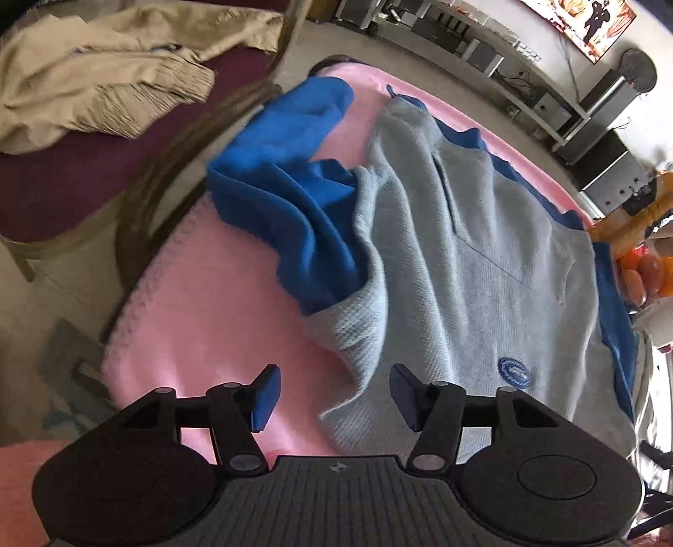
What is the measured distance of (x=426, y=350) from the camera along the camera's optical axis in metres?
0.22

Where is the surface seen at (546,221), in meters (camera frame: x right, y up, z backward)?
(0.310, 0.115, -0.390)

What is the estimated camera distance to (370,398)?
0.20 metres

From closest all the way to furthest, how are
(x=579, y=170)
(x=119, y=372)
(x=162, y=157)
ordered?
(x=119, y=372) → (x=162, y=157) → (x=579, y=170)

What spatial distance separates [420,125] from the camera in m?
0.35

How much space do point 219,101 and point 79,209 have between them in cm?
17.1

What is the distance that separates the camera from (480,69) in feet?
4.97

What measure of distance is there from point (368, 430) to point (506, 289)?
21.5 centimetres

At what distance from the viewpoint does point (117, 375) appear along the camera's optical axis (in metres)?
0.15

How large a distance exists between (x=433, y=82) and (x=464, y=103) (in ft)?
0.74

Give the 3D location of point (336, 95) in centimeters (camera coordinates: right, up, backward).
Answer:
(-0.4, 22.7, -30.1)

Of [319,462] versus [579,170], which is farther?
[579,170]

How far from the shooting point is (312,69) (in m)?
0.45

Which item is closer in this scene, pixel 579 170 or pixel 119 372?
pixel 119 372

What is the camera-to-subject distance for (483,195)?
344mm

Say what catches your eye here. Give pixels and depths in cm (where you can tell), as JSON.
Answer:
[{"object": "beige garment", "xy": [105, 80]}, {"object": "grey sweater", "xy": [463, 261], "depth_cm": 28.9}, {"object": "pink blanket", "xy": [202, 320], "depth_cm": 18.4}]

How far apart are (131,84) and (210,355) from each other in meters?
0.19

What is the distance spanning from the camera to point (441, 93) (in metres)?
1.48
